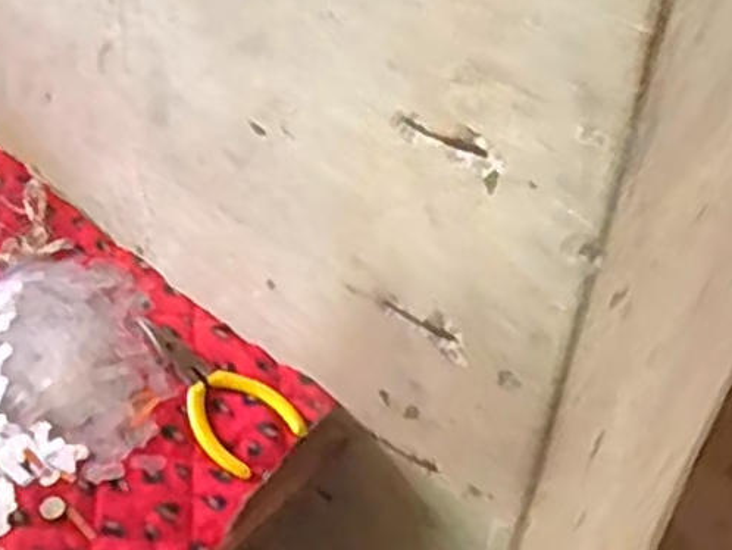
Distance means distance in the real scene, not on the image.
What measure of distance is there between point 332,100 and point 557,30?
12.2cm

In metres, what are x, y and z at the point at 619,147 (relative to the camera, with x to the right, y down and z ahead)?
(0.086, -0.043, 0.343)

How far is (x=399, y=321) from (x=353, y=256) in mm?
38

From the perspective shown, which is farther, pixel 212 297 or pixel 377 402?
pixel 212 297

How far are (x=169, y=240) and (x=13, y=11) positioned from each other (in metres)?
0.16

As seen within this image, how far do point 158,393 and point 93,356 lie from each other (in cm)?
4.5

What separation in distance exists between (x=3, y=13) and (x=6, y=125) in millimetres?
106

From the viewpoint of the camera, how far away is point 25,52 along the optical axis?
1.863 ft

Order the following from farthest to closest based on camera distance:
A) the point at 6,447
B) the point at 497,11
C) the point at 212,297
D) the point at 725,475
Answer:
the point at 725,475, the point at 212,297, the point at 6,447, the point at 497,11

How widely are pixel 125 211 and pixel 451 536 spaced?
268mm

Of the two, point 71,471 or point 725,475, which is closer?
point 71,471

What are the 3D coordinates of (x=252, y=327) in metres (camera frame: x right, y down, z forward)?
(-0.067, 0.030, 0.580)

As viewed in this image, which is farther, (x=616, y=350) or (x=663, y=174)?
(x=616, y=350)

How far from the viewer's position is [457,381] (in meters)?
0.48

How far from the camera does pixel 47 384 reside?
1.774 ft

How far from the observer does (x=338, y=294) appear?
1.632 feet

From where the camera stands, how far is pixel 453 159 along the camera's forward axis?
395mm

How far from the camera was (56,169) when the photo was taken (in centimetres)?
63.5

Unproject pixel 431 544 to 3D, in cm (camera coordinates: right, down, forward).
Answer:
(3.6, 15.1, 56.2)

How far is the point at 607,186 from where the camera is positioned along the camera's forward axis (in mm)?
354

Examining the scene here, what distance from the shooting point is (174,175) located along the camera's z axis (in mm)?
541

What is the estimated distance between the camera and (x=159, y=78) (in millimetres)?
501

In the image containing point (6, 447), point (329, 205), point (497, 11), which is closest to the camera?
point (497, 11)
